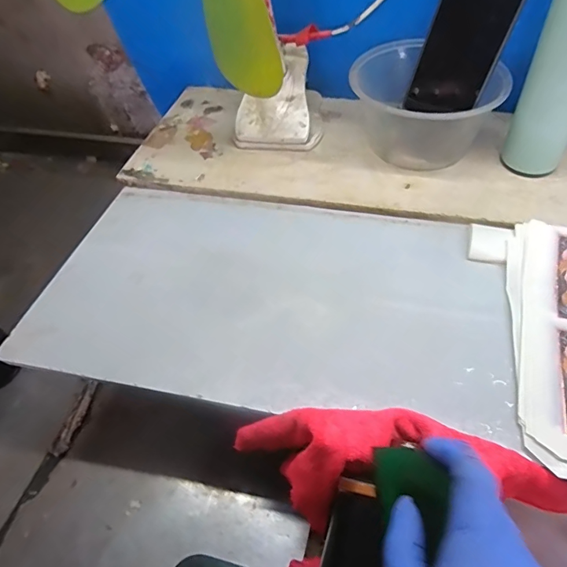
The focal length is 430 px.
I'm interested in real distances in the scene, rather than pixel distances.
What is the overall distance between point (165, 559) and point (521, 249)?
438 mm

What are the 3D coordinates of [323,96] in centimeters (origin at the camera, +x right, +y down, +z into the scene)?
(6.0, -25.4, 62.0)

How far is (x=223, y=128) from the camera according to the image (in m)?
0.589

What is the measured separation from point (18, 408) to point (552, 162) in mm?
661

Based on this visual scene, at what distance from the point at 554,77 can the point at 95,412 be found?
0.590m

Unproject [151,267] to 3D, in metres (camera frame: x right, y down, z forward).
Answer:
(-0.129, -0.013, 0.450)

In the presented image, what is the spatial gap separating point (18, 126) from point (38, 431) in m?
0.588

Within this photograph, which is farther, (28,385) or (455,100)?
(28,385)

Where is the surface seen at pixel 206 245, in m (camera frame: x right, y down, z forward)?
(-0.076, -0.036, 0.459)

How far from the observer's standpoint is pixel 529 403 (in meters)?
0.302

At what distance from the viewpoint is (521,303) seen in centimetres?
36.4

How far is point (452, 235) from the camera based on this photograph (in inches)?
16.92

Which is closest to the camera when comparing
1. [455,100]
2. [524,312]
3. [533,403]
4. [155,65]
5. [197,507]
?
[533,403]

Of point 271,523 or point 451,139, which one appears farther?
point 451,139

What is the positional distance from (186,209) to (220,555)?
35.3cm

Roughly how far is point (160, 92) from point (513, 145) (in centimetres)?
51.1

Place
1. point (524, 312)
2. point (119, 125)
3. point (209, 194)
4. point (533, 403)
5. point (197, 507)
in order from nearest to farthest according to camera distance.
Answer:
point (533, 403) < point (524, 312) < point (197, 507) < point (209, 194) < point (119, 125)

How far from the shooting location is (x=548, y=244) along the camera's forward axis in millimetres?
392

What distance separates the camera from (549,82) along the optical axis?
1.358 ft

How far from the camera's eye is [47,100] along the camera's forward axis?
79.5cm

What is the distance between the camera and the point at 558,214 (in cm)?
42.8

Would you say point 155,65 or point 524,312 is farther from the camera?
point 155,65

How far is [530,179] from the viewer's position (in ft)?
1.542
